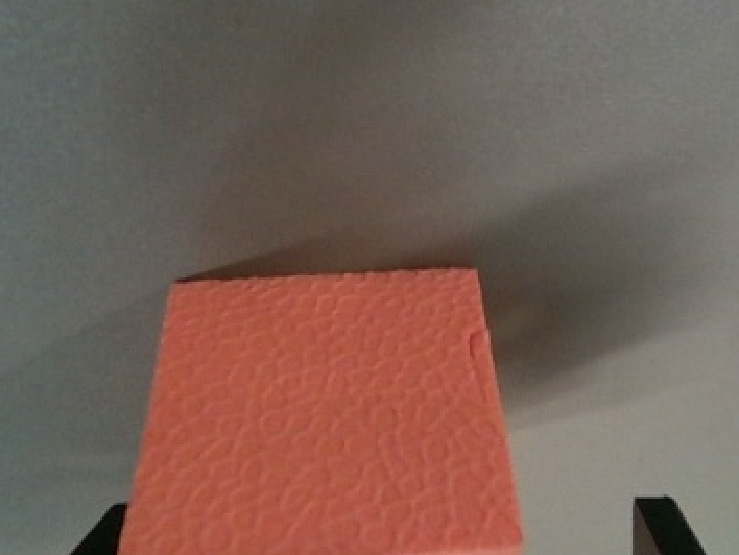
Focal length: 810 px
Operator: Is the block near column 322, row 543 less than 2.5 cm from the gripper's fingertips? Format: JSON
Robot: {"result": false}
